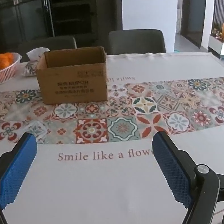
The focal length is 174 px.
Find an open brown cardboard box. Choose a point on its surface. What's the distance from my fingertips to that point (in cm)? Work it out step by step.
Where the fingertips would meet: pixel (95, 134), depth ≈ 12.9 cm
Open brown cardboard box: pixel (72, 78), depth ≈ 55.9 cm
Forward = object depth − fingertip depth = 55.9 − 12.9 = 43.0 cm
Right of the fingertips ≈ -6.8 cm
Down from the fingertips ≈ -6.3 cm
Total distance = √(forward² + right² + down²) = √(43.0² + (-6.8)² + (-6.3)²) = 44.0 cm
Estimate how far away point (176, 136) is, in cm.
45.2
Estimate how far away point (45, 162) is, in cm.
42.0
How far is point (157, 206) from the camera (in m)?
0.295
